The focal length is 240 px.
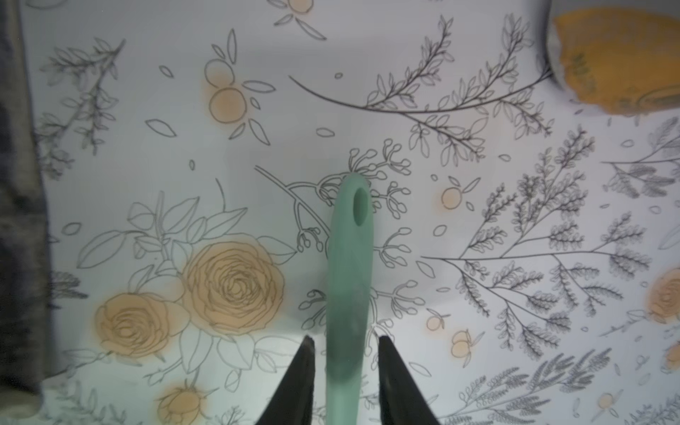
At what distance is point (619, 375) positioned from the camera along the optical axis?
134mm

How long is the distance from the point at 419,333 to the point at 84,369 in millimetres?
143

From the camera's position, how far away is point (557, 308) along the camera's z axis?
121mm

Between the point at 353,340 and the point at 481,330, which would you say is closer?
the point at 353,340

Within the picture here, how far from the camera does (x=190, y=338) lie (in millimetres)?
100

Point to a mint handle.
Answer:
(349, 265)

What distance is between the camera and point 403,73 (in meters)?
0.094

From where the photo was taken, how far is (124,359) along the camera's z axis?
0.321ft

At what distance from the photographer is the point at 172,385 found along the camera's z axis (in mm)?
102

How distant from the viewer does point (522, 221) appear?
0.363 feet

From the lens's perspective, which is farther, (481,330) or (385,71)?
(481,330)

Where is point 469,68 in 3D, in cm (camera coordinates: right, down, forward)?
(5.1, -5.5, 9.6)

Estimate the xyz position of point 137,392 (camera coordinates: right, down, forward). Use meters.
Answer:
(-0.088, 0.071, 0.101)

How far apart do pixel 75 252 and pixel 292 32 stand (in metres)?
0.111

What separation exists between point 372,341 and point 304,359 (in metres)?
0.042

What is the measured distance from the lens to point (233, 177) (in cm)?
9.2

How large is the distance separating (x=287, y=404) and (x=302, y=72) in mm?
100
